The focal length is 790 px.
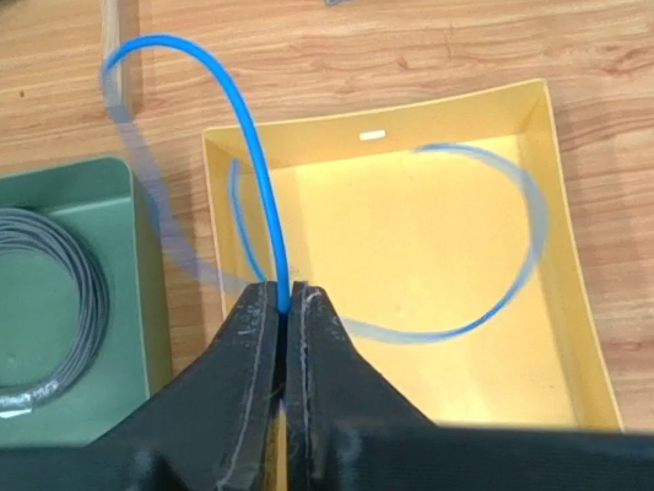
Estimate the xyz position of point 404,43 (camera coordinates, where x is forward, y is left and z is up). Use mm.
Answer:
(495, -48, 127)

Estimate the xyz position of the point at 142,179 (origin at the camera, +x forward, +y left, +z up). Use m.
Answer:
(0.482, 0.114, 0.041)

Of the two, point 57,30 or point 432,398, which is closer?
point 432,398

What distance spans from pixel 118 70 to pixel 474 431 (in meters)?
0.475

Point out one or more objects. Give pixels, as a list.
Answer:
- coiled grey cable [6,308]

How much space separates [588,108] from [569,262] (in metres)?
0.119

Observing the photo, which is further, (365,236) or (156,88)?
(156,88)

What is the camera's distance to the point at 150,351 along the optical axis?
407 millimetres

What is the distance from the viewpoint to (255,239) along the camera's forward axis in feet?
1.522

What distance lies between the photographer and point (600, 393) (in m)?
0.389

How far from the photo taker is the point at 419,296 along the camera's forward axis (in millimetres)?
451

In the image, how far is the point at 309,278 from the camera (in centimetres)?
45.8

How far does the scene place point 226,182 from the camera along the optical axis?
0.445m

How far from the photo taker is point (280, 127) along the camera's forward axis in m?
0.416

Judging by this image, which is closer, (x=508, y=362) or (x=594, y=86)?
(x=508, y=362)

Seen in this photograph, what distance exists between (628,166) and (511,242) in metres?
0.083

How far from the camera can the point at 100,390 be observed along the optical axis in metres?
0.448

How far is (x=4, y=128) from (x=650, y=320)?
15.98 inches
